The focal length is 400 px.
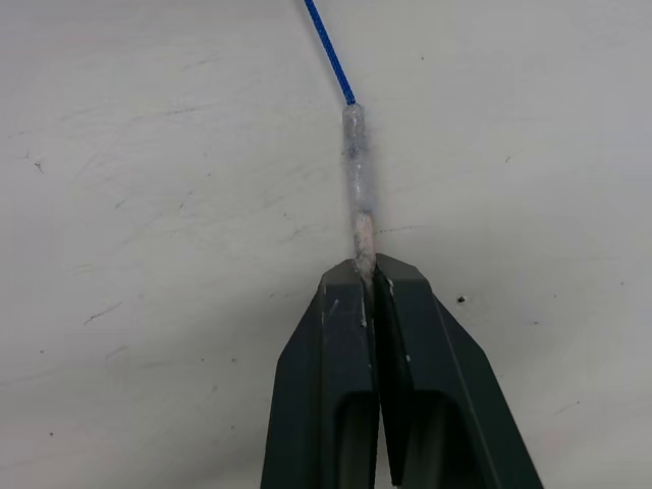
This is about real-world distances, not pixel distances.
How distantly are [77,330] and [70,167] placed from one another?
39mm

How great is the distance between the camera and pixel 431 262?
4.15 inches

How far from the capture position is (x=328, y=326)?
0.068m

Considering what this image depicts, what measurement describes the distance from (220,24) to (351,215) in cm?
6.1

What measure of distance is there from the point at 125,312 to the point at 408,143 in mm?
83

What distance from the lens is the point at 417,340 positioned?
0.066 m

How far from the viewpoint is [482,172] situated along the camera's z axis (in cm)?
11.1

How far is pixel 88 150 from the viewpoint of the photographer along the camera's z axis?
96mm

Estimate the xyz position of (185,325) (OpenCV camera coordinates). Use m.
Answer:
(-0.033, 0.020, 0.095)

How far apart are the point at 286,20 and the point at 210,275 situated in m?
0.070

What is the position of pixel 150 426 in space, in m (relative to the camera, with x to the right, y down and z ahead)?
(-0.040, 0.042, 0.090)

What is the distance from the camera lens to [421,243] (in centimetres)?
10.5

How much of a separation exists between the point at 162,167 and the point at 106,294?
0.109ft

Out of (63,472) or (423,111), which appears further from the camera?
(423,111)

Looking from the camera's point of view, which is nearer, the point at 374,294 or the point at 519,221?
the point at 374,294

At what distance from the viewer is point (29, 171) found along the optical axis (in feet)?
0.308

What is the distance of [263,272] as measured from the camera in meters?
0.099

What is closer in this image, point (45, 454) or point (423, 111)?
point (45, 454)

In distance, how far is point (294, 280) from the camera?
0.099 metres

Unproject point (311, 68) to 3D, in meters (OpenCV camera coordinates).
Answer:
(-0.004, -0.046, 0.105)
